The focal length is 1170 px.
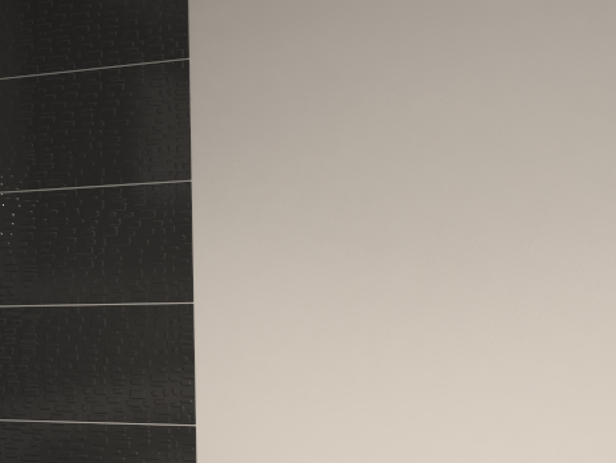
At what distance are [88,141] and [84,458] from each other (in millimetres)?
754

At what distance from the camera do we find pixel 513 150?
2.40m

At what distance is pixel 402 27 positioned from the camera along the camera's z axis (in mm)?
2516

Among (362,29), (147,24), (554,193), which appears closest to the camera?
(554,193)

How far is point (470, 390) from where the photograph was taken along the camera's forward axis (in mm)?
2419

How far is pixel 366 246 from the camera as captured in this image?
2.53 meters

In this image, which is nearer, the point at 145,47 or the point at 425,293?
the point at 425,293

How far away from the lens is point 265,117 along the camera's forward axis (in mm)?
2642

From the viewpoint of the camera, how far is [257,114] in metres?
2.65

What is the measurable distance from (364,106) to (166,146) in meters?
0.50

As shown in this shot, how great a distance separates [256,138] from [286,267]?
0.30 m

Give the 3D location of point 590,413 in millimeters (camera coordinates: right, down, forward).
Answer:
(564, 363, 2313)

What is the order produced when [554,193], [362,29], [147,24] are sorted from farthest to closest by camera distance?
[147,24] → [362,29] → [554,193]

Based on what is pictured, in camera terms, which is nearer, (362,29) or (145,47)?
(362,29)

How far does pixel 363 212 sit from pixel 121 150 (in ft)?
2.08

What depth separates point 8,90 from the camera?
294 cm

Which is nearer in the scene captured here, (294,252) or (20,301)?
(294,252)

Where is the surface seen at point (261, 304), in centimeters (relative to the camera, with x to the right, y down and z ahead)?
(-10, 16, 263)

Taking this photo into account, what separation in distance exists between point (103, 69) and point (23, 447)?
0.94 meters

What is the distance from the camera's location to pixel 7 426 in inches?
114

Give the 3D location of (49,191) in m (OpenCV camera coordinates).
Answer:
(-0.62, -0.09, 2.87)

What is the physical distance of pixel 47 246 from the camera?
113 inches

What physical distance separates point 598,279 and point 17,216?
56.0 inches
